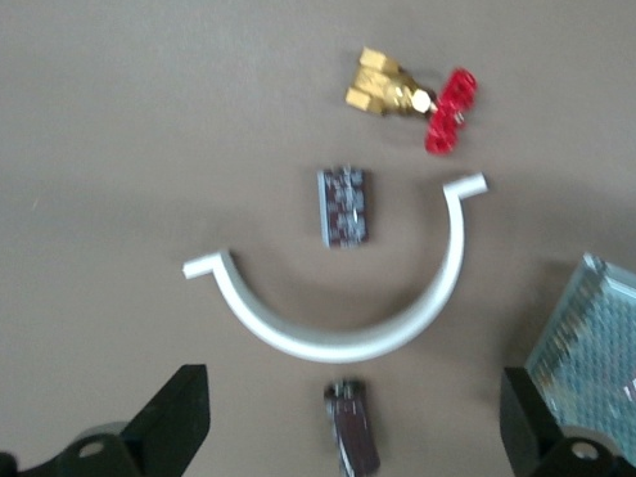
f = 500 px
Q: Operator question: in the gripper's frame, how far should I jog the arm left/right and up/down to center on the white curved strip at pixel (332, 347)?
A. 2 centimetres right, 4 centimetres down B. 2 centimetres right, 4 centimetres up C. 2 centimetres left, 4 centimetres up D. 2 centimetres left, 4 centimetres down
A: D. 2 centimetres left, 4 centimetres down
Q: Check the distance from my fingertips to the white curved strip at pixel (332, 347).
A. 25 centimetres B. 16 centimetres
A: B. 16 centimetres
